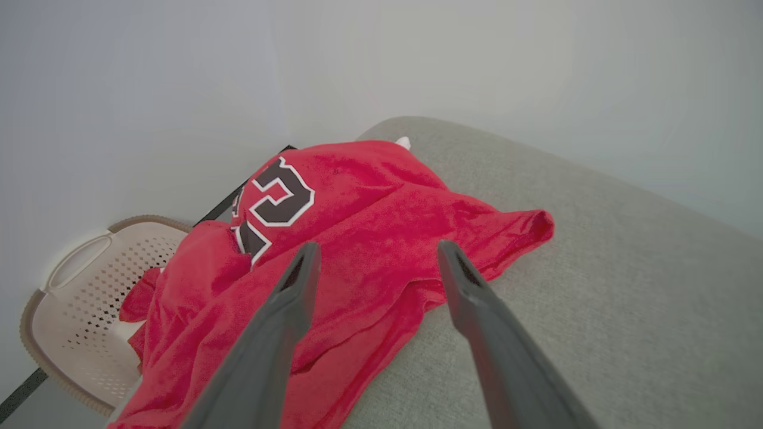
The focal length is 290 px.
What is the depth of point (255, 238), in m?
0.203
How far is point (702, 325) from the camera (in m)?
0.205
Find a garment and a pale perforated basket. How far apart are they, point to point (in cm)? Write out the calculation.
Garment: at (369, 208), depth ≈ 21.4 cm
Pale perforated basket: at (77, 292), depth ≈ 44.0 cm
Offset in the image plane ≈ 49.1 cm
Depth offset = 44.0 - 21.4 = 22.6 cm
Distance = √(offset in the image plane² + depth offset²) = √(49.1² + 22.6²) = 54.1 cm
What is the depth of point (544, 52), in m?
0.377
